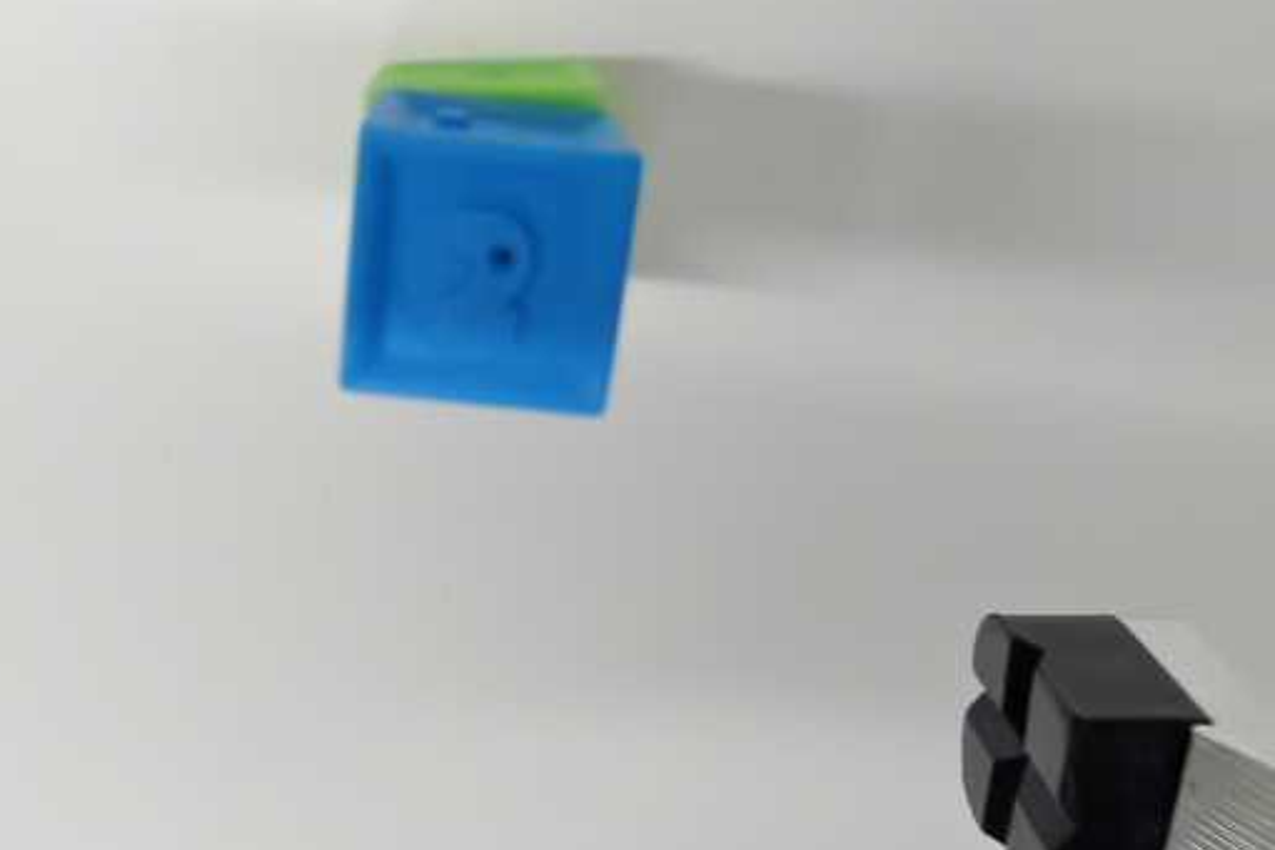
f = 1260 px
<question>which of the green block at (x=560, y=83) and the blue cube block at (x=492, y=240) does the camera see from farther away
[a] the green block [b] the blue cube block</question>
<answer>a</answer>
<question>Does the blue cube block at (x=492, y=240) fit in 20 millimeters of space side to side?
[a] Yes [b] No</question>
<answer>b</answer>
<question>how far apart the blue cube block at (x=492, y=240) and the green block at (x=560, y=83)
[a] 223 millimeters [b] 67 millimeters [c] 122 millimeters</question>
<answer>b</answer>
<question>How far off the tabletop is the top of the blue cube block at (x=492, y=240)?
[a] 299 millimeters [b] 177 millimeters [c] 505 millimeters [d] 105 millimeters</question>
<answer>d</answer>
